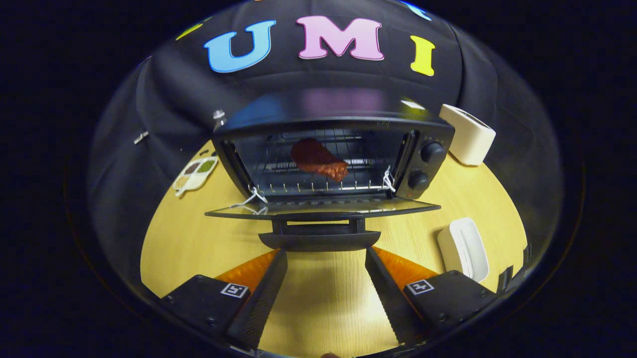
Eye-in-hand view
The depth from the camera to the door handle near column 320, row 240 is 131 mm.
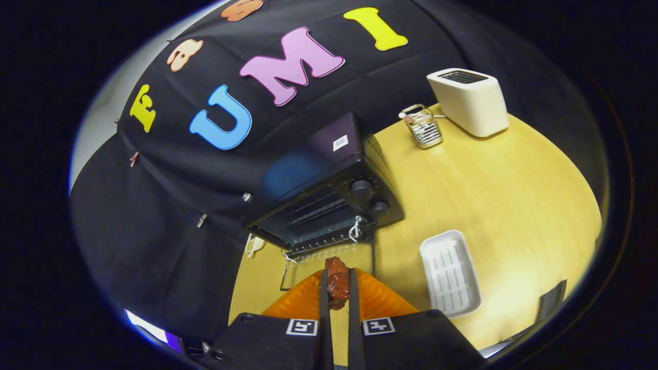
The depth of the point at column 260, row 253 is 655 mm.
